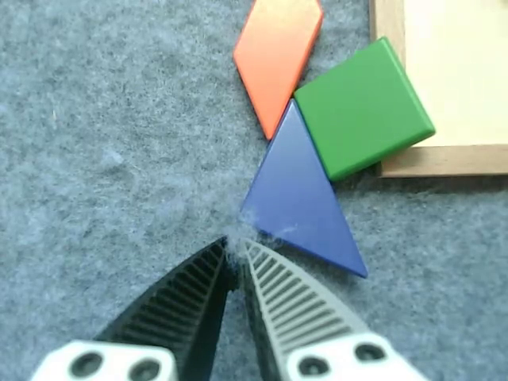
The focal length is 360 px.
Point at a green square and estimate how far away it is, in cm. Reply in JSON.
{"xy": [363, 107], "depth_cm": 11.6}
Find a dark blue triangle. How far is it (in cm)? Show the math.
Location: (300, 198)
Endpoints: (249, 222), (331, 187)
Size in pixels = √((331 − 249)² + (222 − 187)²) = 89 px
Real size ≈ 3.0 cm
Distance = focal length × real size ÷ size in pixels = 360 × 3.0 ÷ 89 = 12.1 cm
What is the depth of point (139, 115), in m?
0.138
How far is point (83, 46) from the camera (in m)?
0.140
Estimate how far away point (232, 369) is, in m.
0.128
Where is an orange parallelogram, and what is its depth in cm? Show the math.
Location: (278, 51)
Endpoints: (235, 45), (302, 73)
Size in pixels = √((302 − 235)² + (73 − 45)²) = 73 px
Real size ≈ 2.6 cm
Distance = focal length × real size ÷ size in pixels = 360 × 2.6 ÷ 73 = 12.8 cm
